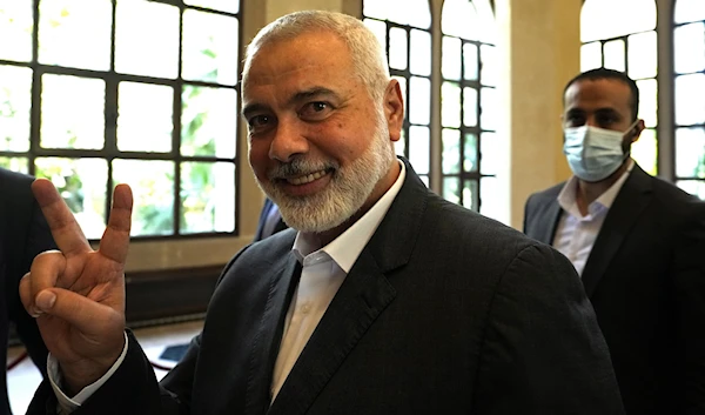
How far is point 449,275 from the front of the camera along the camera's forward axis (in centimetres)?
109

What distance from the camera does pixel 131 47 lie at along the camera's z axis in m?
4.32

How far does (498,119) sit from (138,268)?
438 centimetres

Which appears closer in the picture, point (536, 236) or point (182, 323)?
point (536, 236)

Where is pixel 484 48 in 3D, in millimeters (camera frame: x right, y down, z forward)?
(1555, -1867, 7047)

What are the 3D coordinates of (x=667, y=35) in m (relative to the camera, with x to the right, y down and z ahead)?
(3.65, -1.99, 6.93)

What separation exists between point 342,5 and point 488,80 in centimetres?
248

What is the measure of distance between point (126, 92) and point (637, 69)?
587 centimetres

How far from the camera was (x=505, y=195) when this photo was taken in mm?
6750

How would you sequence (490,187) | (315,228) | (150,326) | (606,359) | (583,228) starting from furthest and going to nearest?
(490,187), (150,326), (583,228), (315,228), (606,359)

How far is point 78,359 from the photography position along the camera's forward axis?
1.15 m

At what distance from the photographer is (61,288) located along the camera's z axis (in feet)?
3.62

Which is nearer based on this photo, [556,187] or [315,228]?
[315,228]

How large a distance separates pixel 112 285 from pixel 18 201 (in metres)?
0.48

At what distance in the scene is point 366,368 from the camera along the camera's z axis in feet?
3.41

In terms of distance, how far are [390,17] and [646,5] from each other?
3.27 m

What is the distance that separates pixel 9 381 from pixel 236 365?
2.13m

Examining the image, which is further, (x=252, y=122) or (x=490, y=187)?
(x=490, y=187)

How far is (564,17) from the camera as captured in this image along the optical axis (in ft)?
22.9

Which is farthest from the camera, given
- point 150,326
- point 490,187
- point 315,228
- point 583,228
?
point 490,187

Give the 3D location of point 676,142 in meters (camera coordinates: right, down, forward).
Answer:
(3.73, -0.74, 6.90)

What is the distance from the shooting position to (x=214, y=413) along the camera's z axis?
1265mm

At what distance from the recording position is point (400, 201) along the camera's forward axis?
124 centimetres
